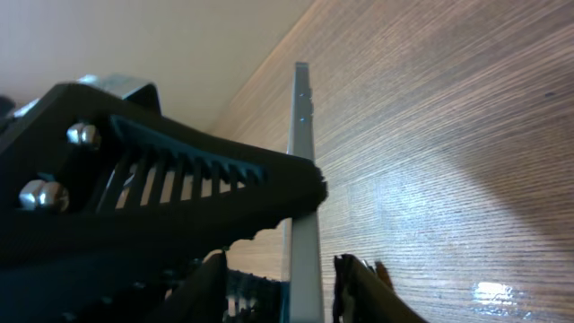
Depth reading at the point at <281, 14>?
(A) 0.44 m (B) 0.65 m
(A)
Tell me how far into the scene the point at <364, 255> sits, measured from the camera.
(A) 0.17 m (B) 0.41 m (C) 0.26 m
(C)
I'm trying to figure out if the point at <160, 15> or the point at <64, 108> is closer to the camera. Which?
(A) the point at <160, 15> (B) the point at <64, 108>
(B)
